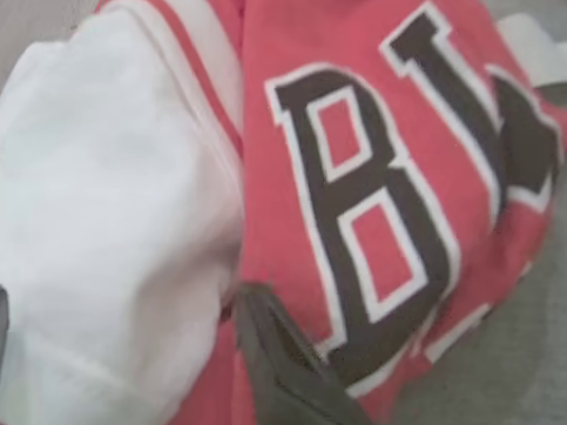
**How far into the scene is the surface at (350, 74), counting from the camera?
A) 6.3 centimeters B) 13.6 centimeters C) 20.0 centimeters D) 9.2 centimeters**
B)

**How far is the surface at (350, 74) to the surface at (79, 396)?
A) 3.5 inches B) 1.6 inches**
A)

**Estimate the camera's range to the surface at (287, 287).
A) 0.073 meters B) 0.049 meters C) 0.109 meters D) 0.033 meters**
C)

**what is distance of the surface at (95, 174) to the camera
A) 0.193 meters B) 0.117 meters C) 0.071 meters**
B)

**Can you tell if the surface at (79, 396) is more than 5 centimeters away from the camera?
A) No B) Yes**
B)

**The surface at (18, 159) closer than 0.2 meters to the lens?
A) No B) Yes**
B)

